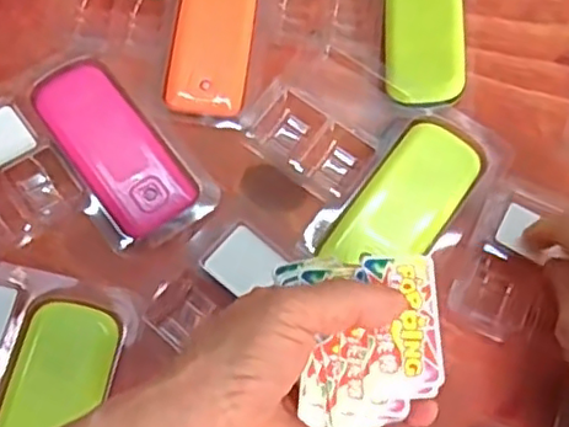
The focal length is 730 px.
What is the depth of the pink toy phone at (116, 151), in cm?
39.6
